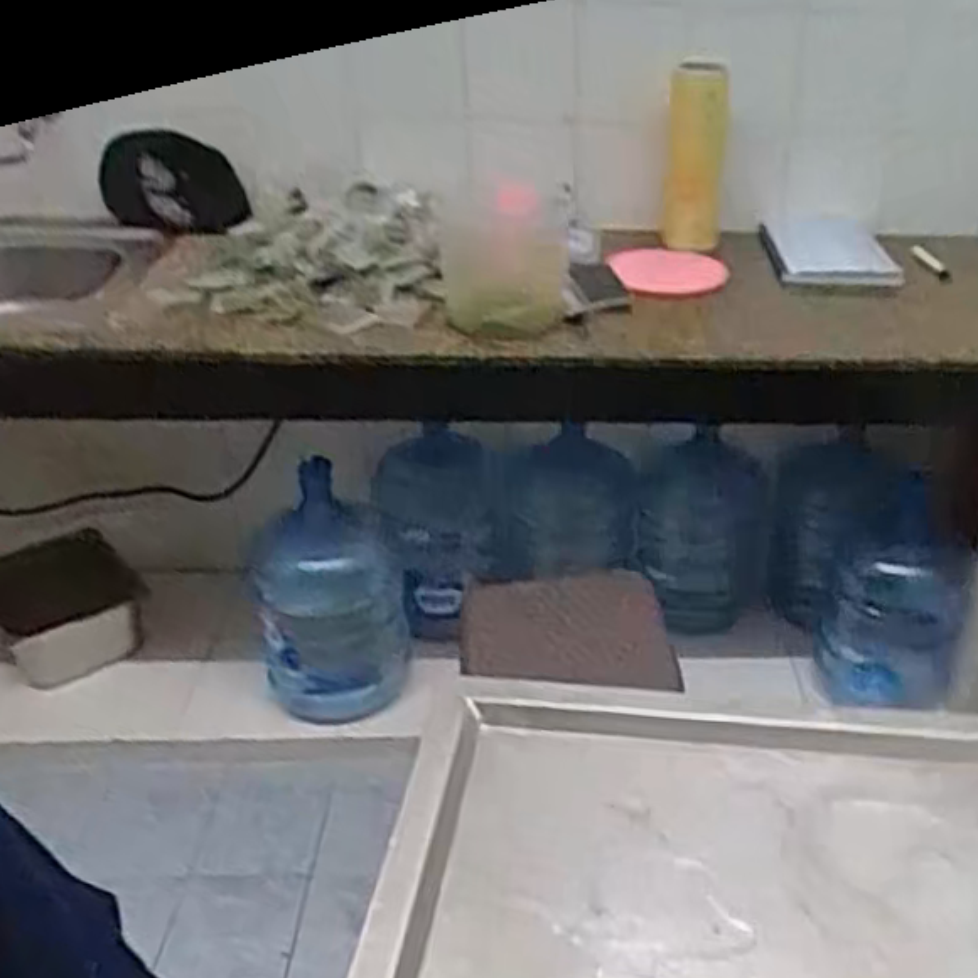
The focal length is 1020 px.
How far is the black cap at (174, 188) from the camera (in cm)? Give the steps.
Endpoints: (98, 185), (243, 185)
Real size ~ 24.0 cm
Size in pixels = 243 - 98 = 145 px
Depth = focal length * real size / size in pixels = 1020 * 24.0 / 145 = 168.8 cm
